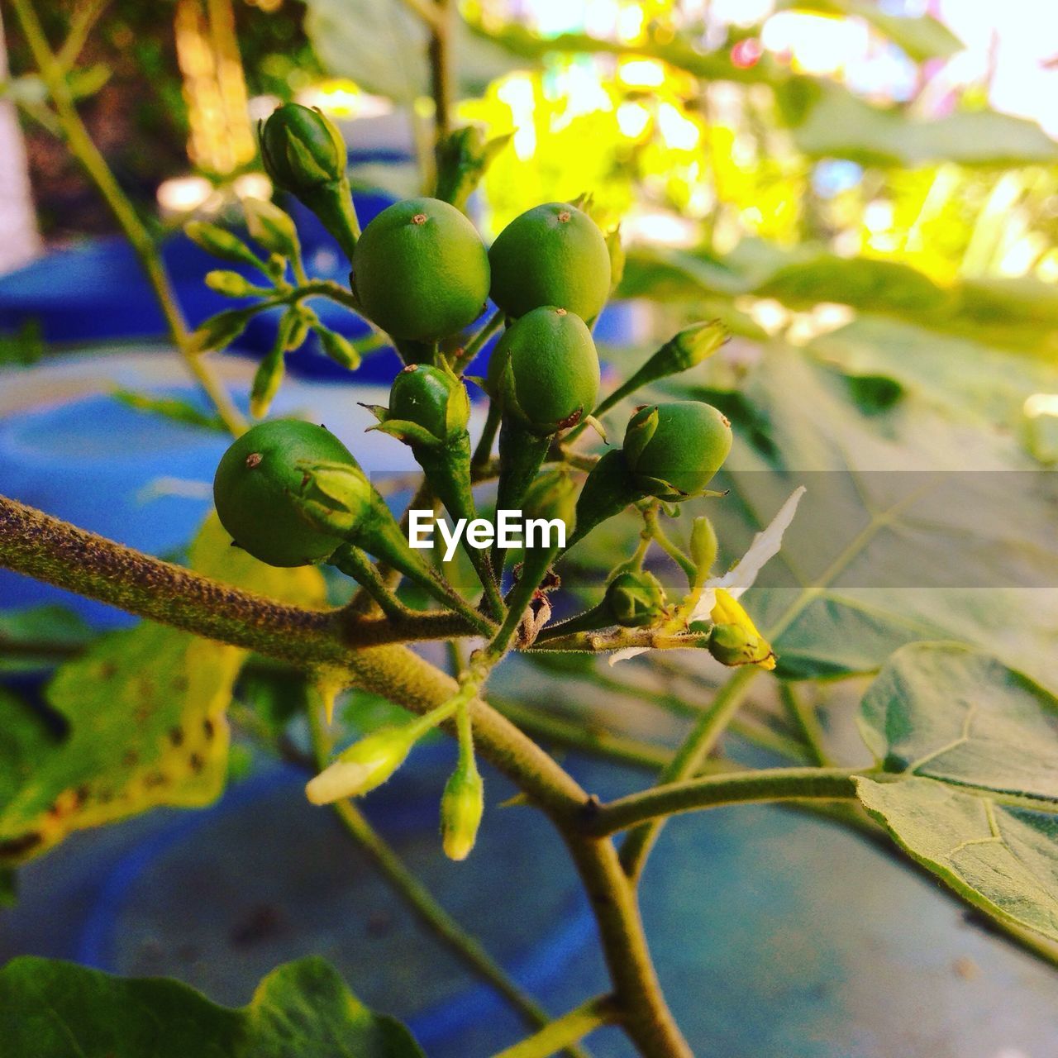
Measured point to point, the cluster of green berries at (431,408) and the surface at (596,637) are 2.3 cm apart.
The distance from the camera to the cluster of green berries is 11.3 cm.
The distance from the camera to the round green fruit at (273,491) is 11.1 cm.
